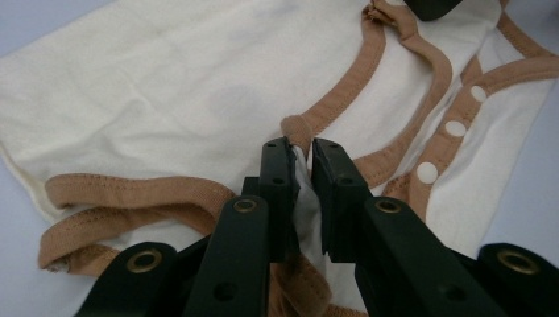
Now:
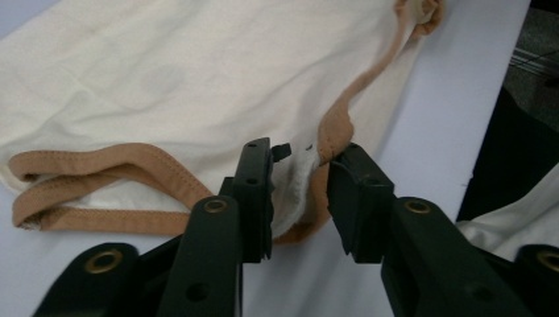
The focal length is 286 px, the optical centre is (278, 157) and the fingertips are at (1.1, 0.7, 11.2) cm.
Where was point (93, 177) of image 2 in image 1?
[140, 211]
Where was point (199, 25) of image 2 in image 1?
[279, 44]
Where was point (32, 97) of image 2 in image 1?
[82, 99]
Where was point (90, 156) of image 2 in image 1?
[140, 186]
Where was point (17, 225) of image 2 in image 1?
[43, 267]
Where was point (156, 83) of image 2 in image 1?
[224, 105]
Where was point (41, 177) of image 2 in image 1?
[80, 206]
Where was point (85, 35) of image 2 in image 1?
[149, 35]
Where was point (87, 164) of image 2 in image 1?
[136, 196]
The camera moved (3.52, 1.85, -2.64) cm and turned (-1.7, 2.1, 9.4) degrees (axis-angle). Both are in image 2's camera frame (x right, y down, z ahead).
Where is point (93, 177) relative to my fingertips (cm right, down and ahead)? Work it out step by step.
In image 1: (140, 211)
Lens distortion: small
Without the rotation = (140, 211) rotated by (1.7, -2.1, -9.4) degrees = (138, 226)
Shift in y = 226 - 177 = 49 px
Pixels from centre = 226 - 157 = 69 px
Depth = (focal length * move down - pixels from centre * move ahead) / shift = (286 * 1.85 - 69 * (-2.64)) / 49 = (529.1 - (-182.16)) / 49 = 711.26 / 49 = 14.5 cm
Right of the camera = (x - centre x) * depth / focal length = (93 - 278) * 14.5 / 286 = -9.4 cm
Down from the camera = (y - centre y) * depth / focal length = (177 - 157) * 14.5 / 286 = 1.0 cm
From the fingertips = (right, down, depth) - fingertips = (-9.4, 1.0, 14.5) - (1.1, 0.7, 11.2) = (-10.5, 0.3, 3.3) cm
Would the fingertips close on that exact spot? no
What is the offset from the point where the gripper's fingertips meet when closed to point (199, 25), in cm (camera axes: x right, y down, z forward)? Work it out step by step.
In image 1: (279, 44)
Lens distortion: small
Without the rotation = (279, 44) rotated by (1.7, -2.1, -9.4) degrees = (249, 36)
Shift in x = 249 - 199 = 50 px
Pixels from centre = 249 - 278 = -29 px
Depth = (focal length * move right - pixels from centre * move ahead) / shift = (286 * 3.52 - (-29) * (-2.64)) / 50 = (1006.72 - 76.56) / 50 = 930.16 / 50 = 18.6 cm
Right of the camera = (x - centre x) * depth / focal length = (199 - 278) * 18.6 / 286 = -5.1 cm
Down from the camera = (y - centre y) * depth / focal length = (25 - 157) * 18.6 / 286 = -8.6 cm
From the fingertips = (right, down, depth) - fingertips = (-5.1, -8.6, 18.6) - (1.1, 0.7, 11.2) = (-6.2, -9.3, 7.4) cm
Would the fingertips close on that exact spot? no
